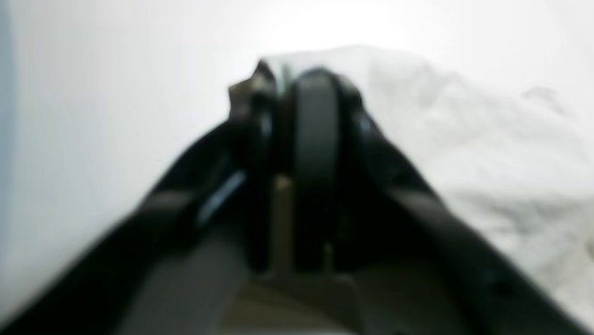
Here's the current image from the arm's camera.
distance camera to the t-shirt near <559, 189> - 0.316 m.
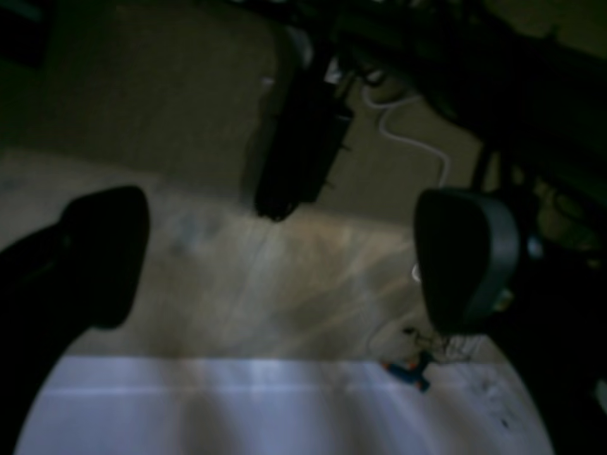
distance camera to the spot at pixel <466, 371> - 1.635 m.
